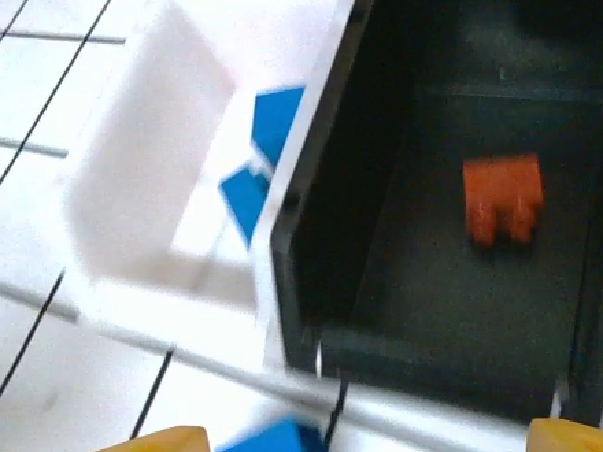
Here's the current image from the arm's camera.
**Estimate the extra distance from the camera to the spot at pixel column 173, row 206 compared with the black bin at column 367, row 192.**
roughly 7 centimetres

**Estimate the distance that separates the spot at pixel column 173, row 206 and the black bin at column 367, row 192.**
roughly 12 centimetres

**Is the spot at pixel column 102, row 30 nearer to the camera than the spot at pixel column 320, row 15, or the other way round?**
the spot at pixel column 320, row 15

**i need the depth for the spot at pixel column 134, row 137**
roughly 28 centimetres

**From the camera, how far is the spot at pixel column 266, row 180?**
roughly 28 centimetres

